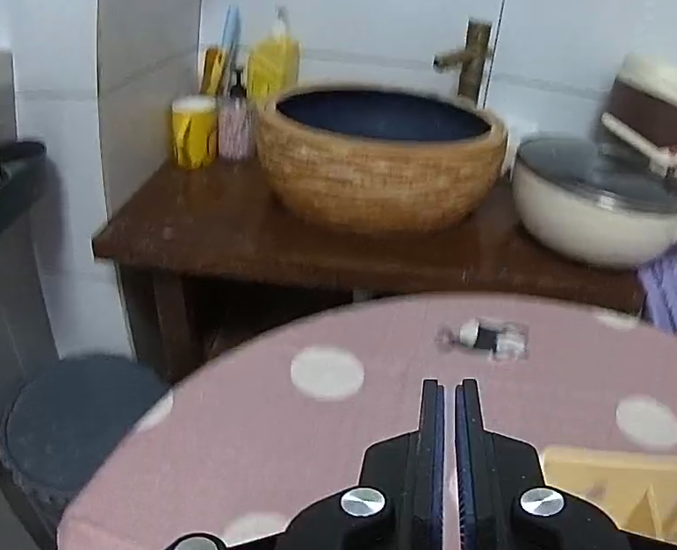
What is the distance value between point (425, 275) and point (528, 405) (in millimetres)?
244

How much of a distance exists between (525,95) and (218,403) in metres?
0.861

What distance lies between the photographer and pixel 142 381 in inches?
33.13

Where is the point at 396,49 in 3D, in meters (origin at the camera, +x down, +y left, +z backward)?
(-0.438, -0.101, -0.984)

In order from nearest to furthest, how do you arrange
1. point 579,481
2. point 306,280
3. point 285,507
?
1. point 579,481
2. point 285,507
3. point 306,280

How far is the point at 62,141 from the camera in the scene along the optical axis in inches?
27.97

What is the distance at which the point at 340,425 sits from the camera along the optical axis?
464mm

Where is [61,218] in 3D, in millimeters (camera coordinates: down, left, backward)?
(-83, 445, -777)

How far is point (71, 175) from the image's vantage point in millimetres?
737

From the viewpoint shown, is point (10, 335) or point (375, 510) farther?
point (10, 335)

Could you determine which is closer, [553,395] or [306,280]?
[553,395]

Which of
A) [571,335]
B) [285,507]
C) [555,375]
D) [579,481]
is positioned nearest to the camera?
[579,481]

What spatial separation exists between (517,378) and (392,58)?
0.715 m

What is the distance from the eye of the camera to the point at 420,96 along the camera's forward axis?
36.67 inches

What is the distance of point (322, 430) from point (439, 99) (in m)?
0.667

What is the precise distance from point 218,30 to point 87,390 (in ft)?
2.333

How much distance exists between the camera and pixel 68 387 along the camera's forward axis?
2.649ft

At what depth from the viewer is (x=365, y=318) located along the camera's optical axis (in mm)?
599

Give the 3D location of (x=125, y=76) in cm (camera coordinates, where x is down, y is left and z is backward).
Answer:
(-29.1, 33.6, -74.0)

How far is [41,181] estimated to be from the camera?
0.664 metres

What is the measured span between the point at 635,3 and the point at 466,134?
0.482 m

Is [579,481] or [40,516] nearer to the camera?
[579,481]

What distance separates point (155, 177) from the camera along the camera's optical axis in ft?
2.954
